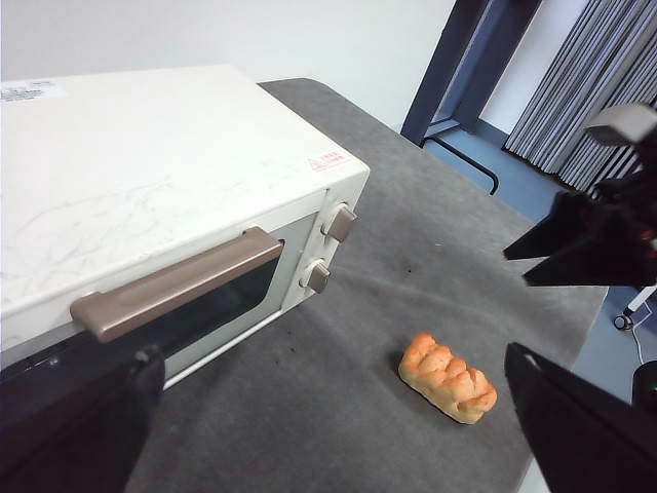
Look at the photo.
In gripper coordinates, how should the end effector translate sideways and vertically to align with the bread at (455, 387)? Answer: 12.3 cm to the right, 23.8 cm down.
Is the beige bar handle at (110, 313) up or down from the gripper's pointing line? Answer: Down.
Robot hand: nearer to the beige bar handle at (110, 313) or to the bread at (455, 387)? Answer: The beige bar handle.
